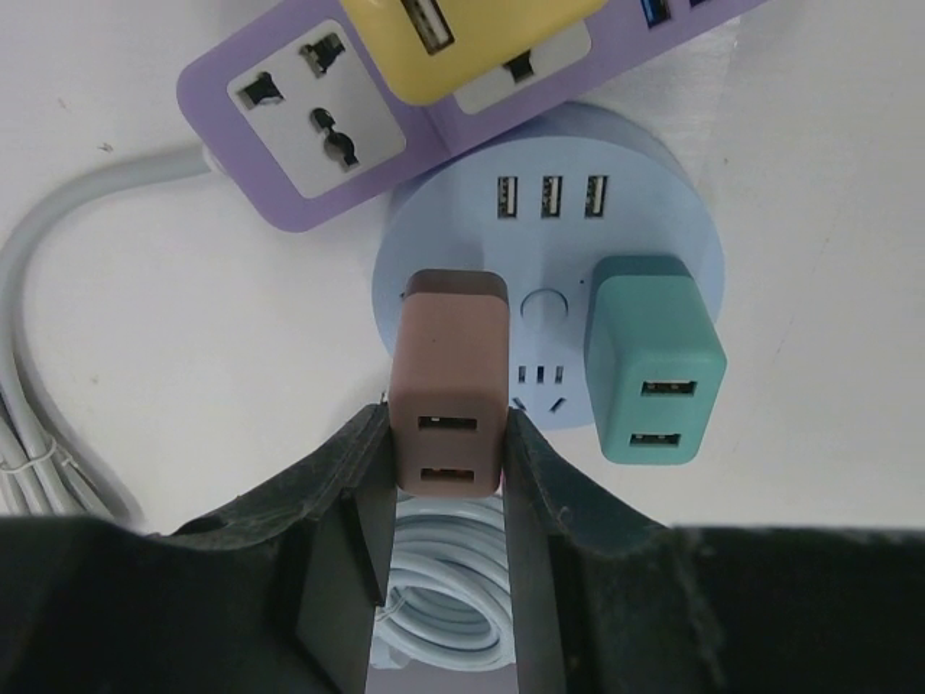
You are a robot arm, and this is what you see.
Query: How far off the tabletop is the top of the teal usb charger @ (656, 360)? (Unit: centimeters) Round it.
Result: around 7 centimeters
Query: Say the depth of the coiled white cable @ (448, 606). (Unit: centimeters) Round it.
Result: around 31 centimeters
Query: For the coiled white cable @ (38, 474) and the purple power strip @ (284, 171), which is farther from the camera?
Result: the coiled white cable
